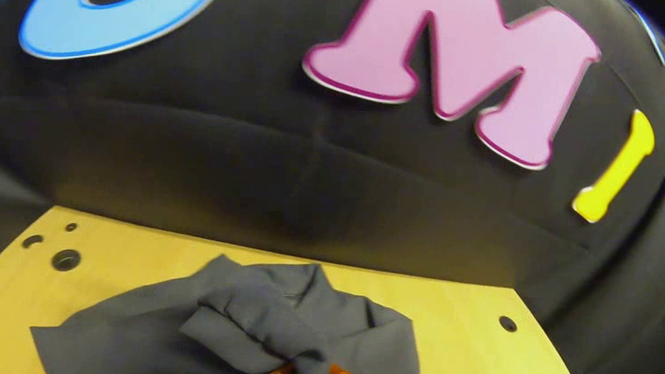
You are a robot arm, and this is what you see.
depth of the sleeve at (x=254, y=327)
No need to be exact. Answer: 0.14 m
how far is it the surface at (x=438, y=350) to the sleeve at (x=254, y=327)
No need to be exact. Answer: 0.34 m
Going by depth from the camera, is the surface at (x=349, y=93) the nearer one relative to the surface at (x=161, y=239)? Answer: yes
The surface at (x=103, y=167) is how far from the camera? No need to be exact. Answer: 0.31 m
Find the distance between the surface at (x=205, y=84) and the surface at (x=328, y=43). No need to be exact. Answer: 0.13 m
